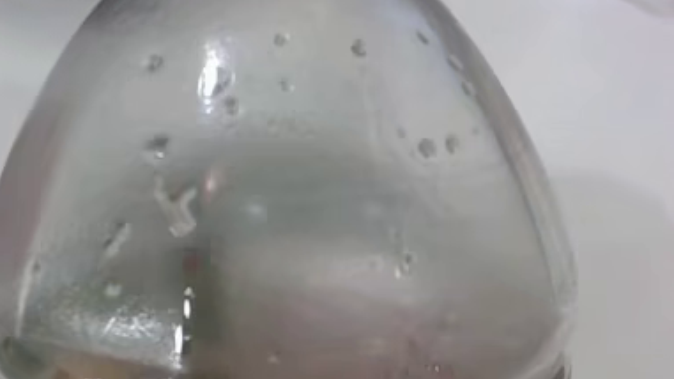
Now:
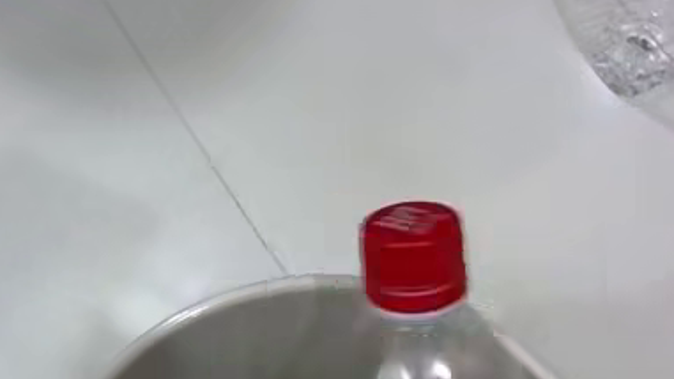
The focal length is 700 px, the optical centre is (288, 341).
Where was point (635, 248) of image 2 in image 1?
[594, 122]
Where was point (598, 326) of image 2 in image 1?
[557, 198]
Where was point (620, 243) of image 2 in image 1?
[578, 118]
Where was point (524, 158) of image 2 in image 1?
[484, 44]
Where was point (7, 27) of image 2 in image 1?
out of view
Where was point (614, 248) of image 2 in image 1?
[573, 124]
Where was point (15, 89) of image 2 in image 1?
out of view
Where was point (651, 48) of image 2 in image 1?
out of view
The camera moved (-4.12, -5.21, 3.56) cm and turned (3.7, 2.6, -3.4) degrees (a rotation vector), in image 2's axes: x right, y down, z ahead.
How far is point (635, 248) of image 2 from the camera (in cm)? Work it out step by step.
Same point in image 1: (594, 122)
Lens distortion: small
With the camera's turn undone = (594, 122) rotated by (-3.7, -2.6, 3.4) degrees = (563, 191)
Shift in x = 563 - 635 = -72 px
Pixels from centre = 563 - 288 = 275 px
Depth = (focal length * move right - pixels from centre * move ahead) / shift = (700 * (-4.12) - 275 * 3.56) / (-72) = (-2884 - 979) / (-72) = -3863 / (-72) = 53.7 cm
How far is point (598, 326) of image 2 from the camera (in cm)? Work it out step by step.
Same point in image 1: (557, 198)
Lens distortion: small
With the camera's turn undone = (557, 198) rotated by (-3.7, -2.6, 3.4) degrees = (525, 261)
Shift in x = 525 - 598 = -73 px
Pixels from centre = 525 - 288 = 237 px
Depth = (focal length * move right - pixels from centre * move ahead) / shift = (700 * (-4.12) - 237 * 3.56) / (-73) = (-2884 - 843.72) / (-73) = -3727.72 / (-73) = 51.1 cm
